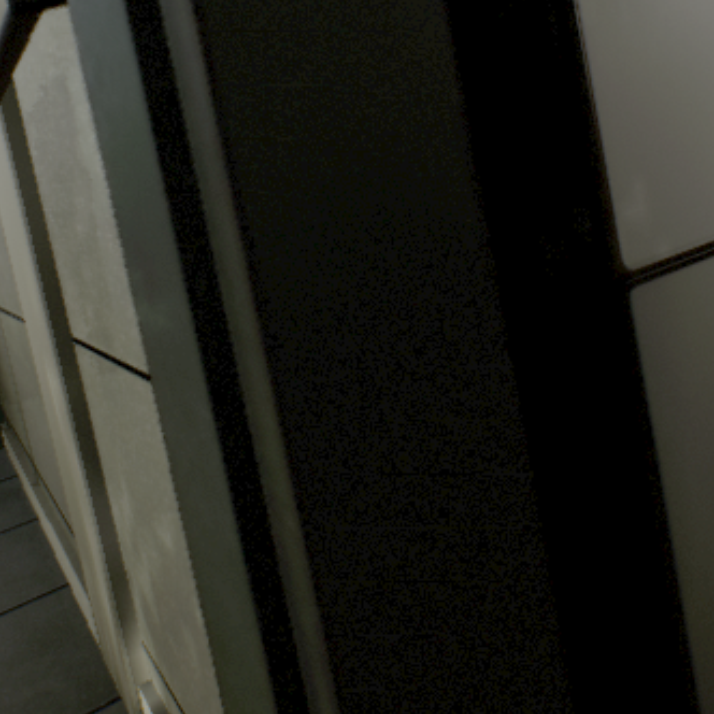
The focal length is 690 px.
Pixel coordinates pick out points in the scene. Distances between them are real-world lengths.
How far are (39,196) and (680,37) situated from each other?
35.1 inches

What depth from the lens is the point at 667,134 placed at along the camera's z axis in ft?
2.55

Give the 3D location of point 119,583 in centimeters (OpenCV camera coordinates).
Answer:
(-37, 34, 113)

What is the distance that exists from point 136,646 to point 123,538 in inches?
7.6

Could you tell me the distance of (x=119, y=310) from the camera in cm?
74

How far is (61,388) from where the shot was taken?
3.44 feet

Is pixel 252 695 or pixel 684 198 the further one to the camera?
pixel 684 198

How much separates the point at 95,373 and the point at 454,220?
0.63 m

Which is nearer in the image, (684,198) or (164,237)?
(164,237)

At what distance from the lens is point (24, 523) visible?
212 centimetres

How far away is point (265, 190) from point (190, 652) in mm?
640

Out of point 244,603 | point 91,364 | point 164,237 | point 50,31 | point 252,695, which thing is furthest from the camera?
point 91,364

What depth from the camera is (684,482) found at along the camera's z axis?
2.74ft

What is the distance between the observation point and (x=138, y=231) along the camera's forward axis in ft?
1.68

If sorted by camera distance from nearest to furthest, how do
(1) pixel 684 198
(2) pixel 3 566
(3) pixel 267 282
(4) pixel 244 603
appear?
(3) pixel 267 282
(4) pixel 244 603
(1) pixel 684 198
(2) pixel 3 566

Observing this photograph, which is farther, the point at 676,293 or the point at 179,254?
the point at 676,293

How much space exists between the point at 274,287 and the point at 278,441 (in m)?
0.10

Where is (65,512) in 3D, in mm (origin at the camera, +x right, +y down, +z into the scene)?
(-673, 342, 1639)

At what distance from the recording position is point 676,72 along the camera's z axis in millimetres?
777

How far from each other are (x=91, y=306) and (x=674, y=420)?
2.32 ft

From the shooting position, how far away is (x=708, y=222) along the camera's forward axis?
83 centimetres

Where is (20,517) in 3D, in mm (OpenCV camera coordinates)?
(-1032, 467, 2173)

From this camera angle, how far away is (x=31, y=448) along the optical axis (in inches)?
81.6
